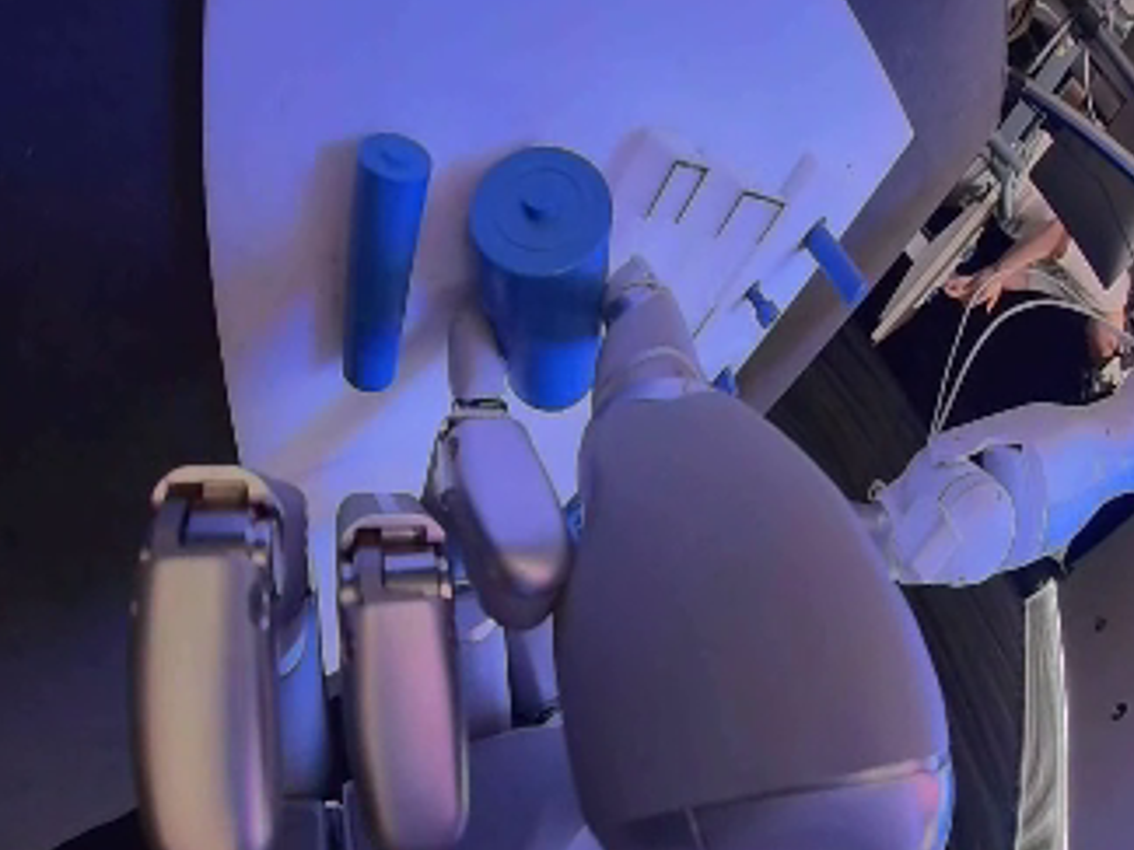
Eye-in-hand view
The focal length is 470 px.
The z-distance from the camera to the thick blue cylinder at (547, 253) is 9.7 centimeters.
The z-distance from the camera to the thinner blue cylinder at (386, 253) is 8.5 centimeters.
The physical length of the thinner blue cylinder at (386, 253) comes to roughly 5.0 centimeters.
